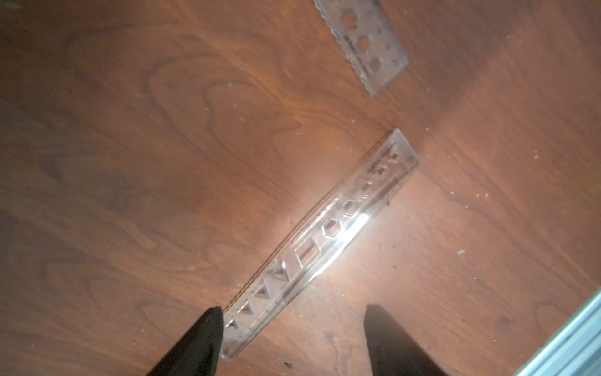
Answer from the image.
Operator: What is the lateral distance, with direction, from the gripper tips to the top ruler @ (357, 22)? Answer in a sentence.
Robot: For the fingers to line up with the top ruler @ (357, 22), the hand should shift 37 millimeters to the right.
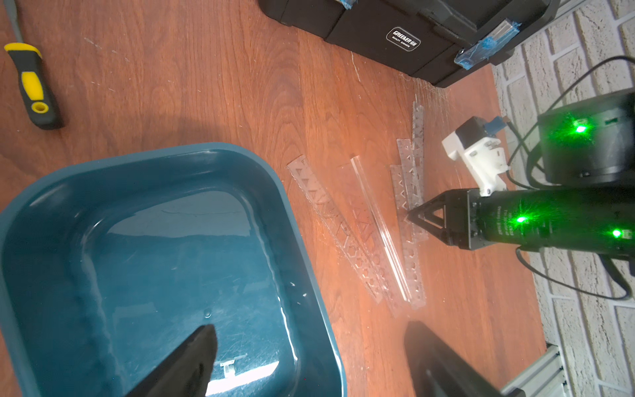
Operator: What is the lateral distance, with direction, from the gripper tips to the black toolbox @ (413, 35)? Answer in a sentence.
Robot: For the fingers to line up with the black toolbox @ (413, 35), the hand should shift 142 millimeters to the right.
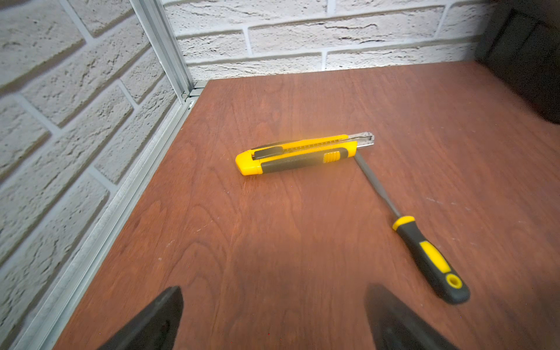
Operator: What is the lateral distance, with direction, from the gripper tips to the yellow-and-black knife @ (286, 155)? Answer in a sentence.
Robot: For the fingers to line up with the yellow-and-black knife @ (286, 155), the hand should shift 12 millimeters to the right.
